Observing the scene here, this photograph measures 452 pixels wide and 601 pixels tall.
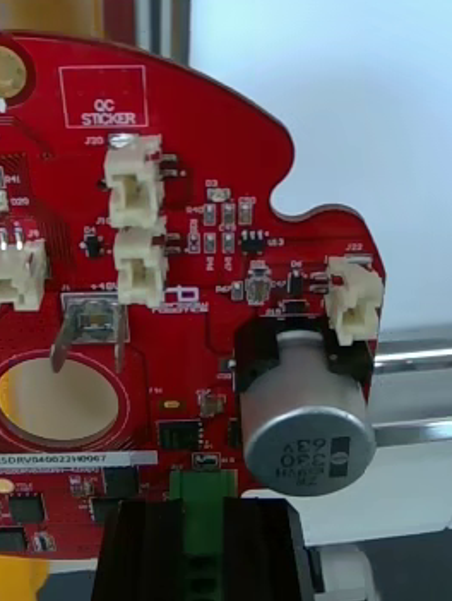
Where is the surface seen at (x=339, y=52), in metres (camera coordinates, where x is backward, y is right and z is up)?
(-0.213, 0.038, 0.081)

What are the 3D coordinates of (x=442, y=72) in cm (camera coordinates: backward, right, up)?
(-22.3, 7.4, 7.8)

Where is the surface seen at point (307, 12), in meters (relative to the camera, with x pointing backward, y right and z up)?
(-0.205, 0.026, 0.091)

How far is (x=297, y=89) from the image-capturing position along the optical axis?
21.8 cm

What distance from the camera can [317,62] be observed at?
0.214m

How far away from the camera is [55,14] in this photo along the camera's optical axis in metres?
0.196

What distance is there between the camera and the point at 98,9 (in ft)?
0.565

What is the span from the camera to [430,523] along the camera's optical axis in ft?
1.162

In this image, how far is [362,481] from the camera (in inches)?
12.88

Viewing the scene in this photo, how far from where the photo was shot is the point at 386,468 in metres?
0.326

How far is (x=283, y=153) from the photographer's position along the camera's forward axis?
0.302ft

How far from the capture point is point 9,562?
22.1 cm
